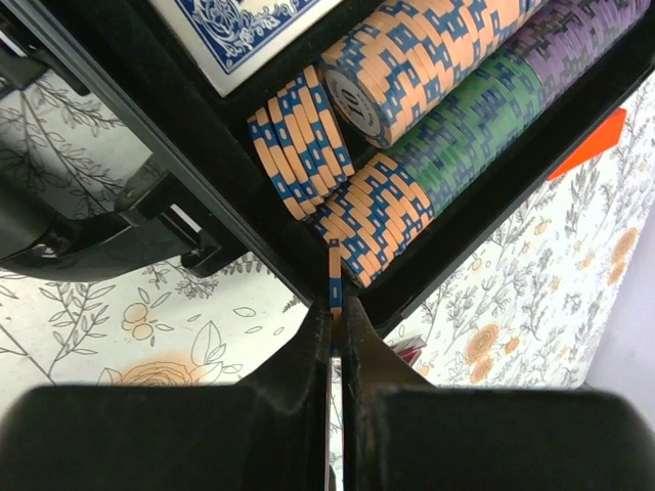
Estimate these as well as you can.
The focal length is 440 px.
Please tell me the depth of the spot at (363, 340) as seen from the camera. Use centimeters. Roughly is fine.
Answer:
10
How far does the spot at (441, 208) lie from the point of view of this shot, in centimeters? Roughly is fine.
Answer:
18
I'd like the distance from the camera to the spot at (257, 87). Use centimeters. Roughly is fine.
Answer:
14
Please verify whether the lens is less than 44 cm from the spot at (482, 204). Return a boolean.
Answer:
true
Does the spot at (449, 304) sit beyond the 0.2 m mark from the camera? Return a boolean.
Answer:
true
